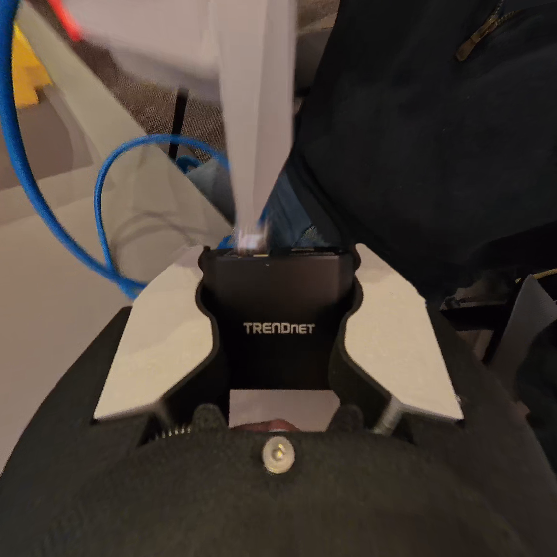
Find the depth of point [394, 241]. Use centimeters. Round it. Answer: Close to 33 centimeters.
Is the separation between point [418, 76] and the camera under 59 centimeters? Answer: Yes.
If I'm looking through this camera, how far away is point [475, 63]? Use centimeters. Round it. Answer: It's roughly 21 centimeters from the lens.
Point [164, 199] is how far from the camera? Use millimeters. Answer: About 331 millimeters.
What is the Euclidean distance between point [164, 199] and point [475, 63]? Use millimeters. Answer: Best guess: 335 millimeters.
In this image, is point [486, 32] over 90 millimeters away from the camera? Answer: Yes.
